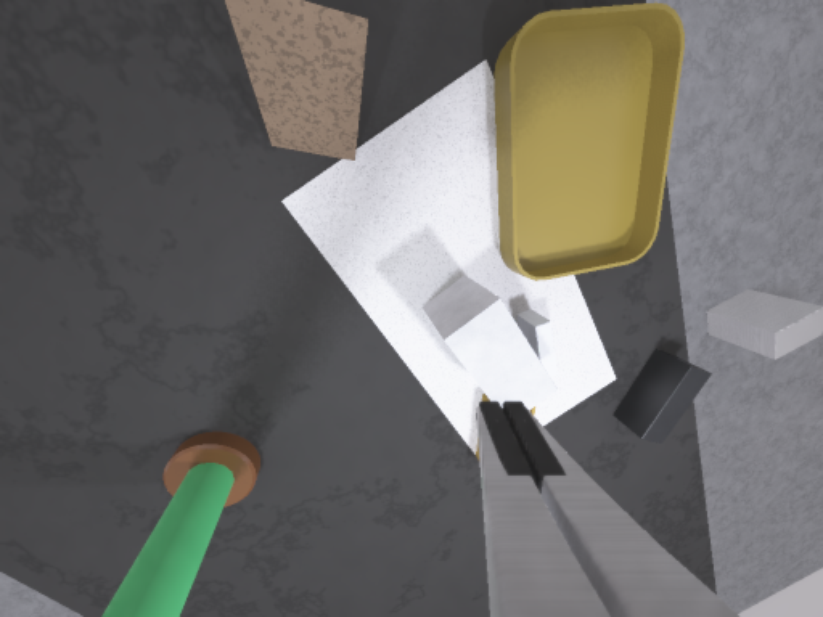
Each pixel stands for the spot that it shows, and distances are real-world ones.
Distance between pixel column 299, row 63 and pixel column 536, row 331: 0.295 m
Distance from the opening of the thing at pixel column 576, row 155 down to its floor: 0.026 m
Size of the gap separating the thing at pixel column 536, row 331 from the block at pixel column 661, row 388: 0.163 m
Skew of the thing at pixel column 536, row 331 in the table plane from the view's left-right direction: 73°
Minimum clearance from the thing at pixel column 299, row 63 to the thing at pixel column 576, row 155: 0.118 m
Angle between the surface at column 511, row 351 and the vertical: 90°
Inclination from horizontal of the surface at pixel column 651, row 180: 90°
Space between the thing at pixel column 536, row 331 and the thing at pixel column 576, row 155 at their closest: 0.042 m
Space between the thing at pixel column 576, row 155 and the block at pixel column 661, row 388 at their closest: 0.161 m
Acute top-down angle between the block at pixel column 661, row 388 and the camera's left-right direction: 68°
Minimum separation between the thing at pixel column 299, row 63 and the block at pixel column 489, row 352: 0.151 m
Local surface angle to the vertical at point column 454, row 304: 0°
